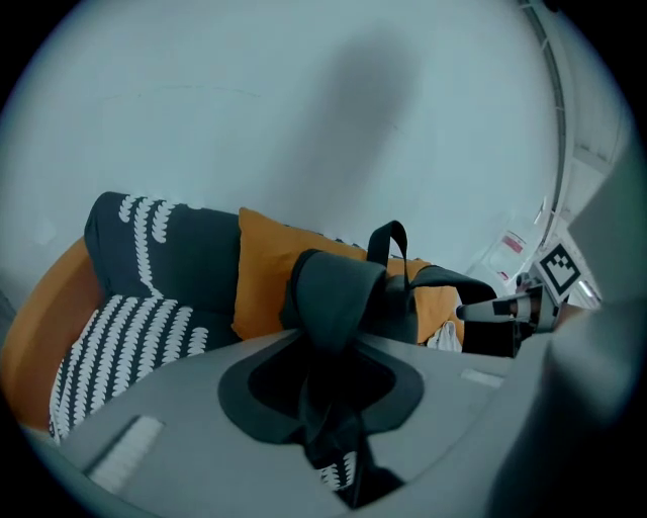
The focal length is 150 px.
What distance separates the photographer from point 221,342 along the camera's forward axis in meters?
0.353

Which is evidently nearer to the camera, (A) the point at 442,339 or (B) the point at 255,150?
(B) the point at 255,150

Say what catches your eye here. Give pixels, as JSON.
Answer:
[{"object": "padded shoulder strap", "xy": [334, 297]}]

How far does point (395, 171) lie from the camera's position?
39.3cm

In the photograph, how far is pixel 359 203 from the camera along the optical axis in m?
0.440

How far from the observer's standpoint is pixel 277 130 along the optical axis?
0.915ft

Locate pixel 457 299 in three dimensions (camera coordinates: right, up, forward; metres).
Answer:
(0.715, -0.228, 0.637)

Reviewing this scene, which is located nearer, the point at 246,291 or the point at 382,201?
the point at 246,291

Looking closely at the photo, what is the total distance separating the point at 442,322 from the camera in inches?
24.08

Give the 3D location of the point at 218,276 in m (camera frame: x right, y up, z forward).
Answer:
(-0.281, -0.054, 0.368)

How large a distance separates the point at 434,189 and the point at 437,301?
1.482ft

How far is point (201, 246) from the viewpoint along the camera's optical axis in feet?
1.081

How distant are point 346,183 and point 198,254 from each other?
0.436 metres

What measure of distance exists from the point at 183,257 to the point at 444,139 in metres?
0.848

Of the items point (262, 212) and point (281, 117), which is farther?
point (262, 212)

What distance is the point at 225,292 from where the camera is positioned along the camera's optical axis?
392mm

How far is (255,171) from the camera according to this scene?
1.066 feet

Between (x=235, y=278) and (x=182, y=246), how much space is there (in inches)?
6.47
